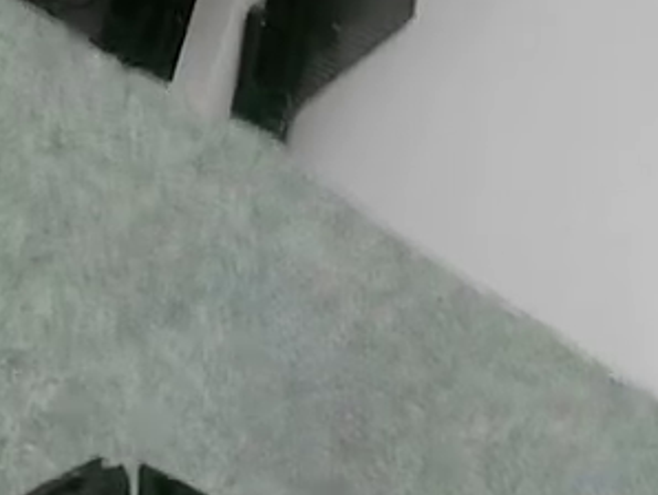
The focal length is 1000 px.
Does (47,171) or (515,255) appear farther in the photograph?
(515,255)

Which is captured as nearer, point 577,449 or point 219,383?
point 219,383

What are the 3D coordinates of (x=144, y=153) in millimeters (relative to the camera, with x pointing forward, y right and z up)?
(401, -74, 38)

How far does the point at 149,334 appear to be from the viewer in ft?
1.228

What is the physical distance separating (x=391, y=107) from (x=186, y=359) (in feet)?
1.907

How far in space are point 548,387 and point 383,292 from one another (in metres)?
0.104

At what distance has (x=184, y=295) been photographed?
0.390 metres

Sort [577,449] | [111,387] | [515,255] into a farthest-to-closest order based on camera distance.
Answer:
[515,255] → [577,449] → [111,387]

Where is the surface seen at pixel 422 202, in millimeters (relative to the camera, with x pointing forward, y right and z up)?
(829, 74, 36)

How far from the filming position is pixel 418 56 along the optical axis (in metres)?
0.930

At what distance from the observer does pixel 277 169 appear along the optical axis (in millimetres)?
442

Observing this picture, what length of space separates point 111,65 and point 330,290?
132 millimetres

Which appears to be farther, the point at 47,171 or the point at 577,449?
the point at 577,449

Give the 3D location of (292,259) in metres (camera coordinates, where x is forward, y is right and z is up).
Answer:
(0.430, -0.015, -0.005)

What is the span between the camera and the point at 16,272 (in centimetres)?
34.9

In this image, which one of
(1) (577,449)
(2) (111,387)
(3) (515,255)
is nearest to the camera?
(2) (111,387)

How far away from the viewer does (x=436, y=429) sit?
0.447m

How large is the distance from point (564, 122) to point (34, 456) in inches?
20.29

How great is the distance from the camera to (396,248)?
470 millimetres

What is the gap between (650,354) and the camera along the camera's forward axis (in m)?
0.603

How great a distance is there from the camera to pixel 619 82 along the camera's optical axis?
2.361ft

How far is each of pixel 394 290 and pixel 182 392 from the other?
0.412ft

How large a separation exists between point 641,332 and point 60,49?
0.384 m
